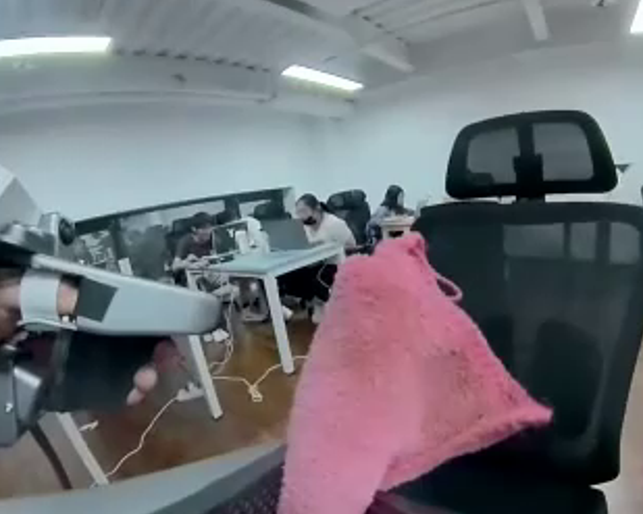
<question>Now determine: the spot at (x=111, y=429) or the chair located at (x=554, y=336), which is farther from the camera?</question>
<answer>The spot at (x=111, y=429)</answer>
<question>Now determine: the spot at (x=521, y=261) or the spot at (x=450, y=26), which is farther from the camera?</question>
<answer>The spot at (x=450, y=26)</answer>
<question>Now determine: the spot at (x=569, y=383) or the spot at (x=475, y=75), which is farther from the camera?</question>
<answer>The spot at (x=475, y=75)</answer>
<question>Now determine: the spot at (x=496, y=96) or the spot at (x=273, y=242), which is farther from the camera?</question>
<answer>The spot at (x=496, y=96)</answer>
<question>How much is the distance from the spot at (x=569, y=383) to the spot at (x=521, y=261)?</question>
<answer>0.24 metres</answer>
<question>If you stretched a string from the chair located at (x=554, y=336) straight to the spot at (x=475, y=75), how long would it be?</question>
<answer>3.89 metres</answer>
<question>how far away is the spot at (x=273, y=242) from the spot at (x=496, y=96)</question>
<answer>3.03 metres</answer>
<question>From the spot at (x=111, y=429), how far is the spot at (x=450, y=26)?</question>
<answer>5.03 metres</answer>
